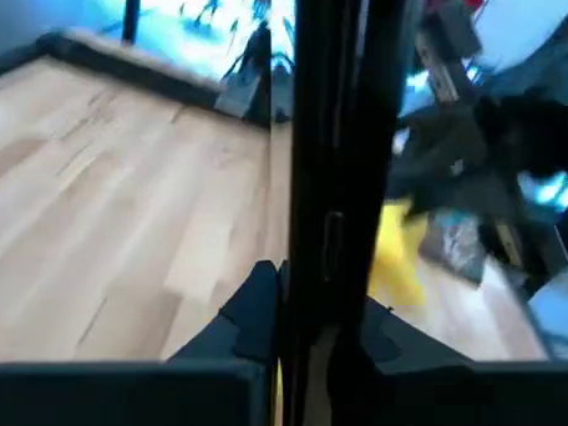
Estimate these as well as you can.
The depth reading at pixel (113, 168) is 46 centimeters.
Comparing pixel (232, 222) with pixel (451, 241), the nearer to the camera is pixel (232, 222).
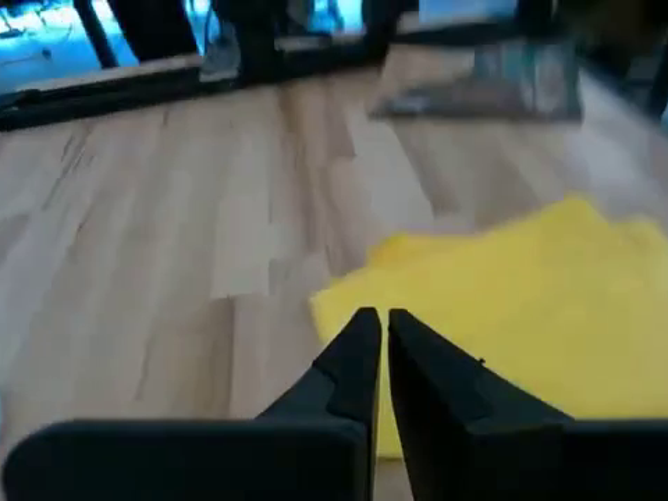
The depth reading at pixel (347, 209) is 39 centimeters.
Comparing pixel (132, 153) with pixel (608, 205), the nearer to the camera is pixel (608, 205).
